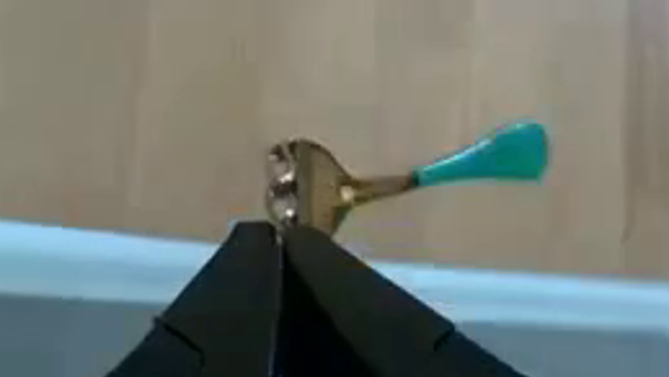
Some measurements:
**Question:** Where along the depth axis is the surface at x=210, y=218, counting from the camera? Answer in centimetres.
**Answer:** About 28.4 cm.

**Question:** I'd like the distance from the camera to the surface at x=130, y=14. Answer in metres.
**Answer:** About 0.273 m.

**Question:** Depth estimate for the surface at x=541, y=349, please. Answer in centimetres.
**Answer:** About 32.2 cm.

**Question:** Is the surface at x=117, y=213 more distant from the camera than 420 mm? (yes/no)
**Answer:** No.

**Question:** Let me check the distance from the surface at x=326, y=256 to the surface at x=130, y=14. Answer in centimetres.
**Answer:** About 20.1 cm.

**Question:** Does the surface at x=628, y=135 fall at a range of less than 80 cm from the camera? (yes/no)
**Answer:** Yes.

